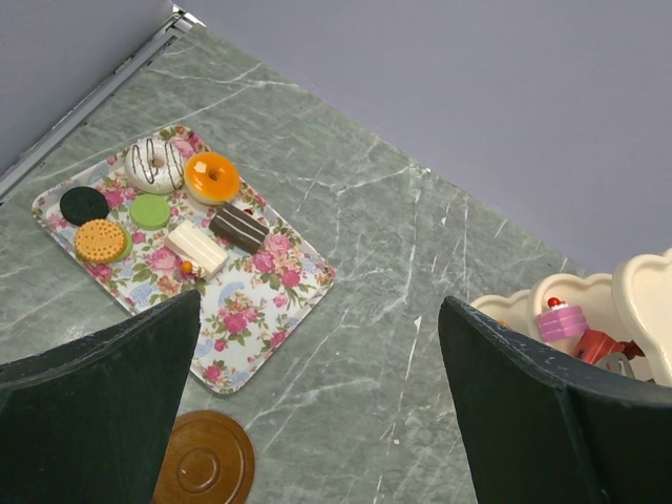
### Before grasping the tray at x=261, y=315, should you move the gripper right? Yes or no?
no

### How much more must the gripper move forward for its fingers to be level with the tray at x=261, y=315? A rough figure will do.
I'd say 17 cm.

